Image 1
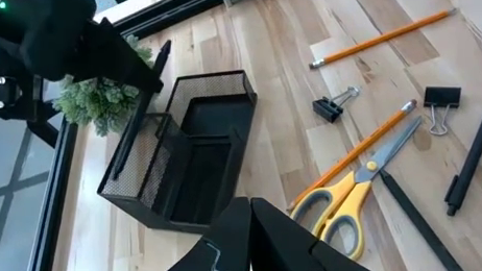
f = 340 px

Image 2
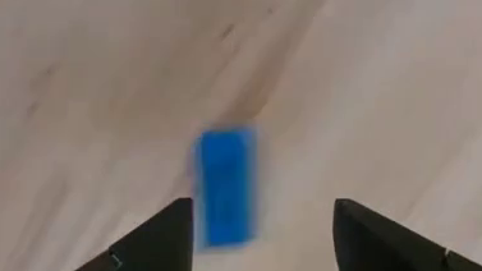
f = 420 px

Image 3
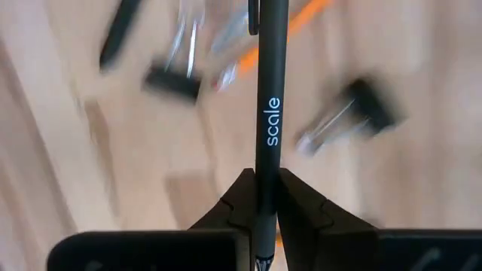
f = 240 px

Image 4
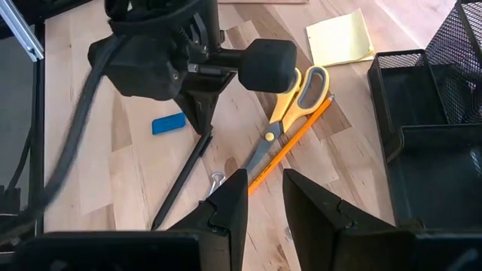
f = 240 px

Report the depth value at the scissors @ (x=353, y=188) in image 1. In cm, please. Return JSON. {"estimate_cm": 34.5}
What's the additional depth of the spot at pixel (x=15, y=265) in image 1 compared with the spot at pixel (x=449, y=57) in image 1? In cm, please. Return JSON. {"estimate_cm": 120.5}
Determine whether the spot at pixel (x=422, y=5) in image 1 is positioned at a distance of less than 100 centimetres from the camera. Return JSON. {"estimate": true}
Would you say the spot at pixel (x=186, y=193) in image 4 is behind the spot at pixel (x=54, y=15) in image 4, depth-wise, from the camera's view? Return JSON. {"estimate": false}
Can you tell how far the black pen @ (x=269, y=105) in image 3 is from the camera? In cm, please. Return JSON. {"estimate_cm": 8.3}
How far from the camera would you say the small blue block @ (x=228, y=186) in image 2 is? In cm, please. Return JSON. {"estimate_cm": 16.1}
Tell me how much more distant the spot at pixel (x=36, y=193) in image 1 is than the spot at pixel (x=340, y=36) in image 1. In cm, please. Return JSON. {"estimate_cm": 138.7}
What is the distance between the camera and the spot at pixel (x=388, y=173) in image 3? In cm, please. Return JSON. {"estimate_cm": 15.5}
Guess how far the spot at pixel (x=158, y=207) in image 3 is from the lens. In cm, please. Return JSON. {"estimate_cm": 18.1}
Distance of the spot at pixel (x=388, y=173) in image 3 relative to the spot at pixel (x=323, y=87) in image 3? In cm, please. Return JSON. {"estimate_cm": 6.9}
